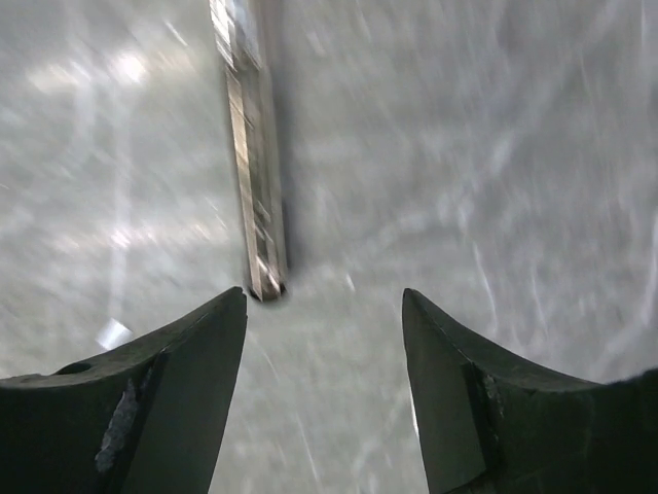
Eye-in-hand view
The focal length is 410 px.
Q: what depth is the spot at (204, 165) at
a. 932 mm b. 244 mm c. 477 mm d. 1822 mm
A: b
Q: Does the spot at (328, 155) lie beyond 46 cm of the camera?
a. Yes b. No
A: b
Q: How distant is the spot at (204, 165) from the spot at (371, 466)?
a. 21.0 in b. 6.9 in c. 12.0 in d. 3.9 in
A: c
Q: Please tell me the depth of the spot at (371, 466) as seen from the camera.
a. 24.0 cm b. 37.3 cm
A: b
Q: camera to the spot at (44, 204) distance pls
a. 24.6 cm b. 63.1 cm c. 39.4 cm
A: a
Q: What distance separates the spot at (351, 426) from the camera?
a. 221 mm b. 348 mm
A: b
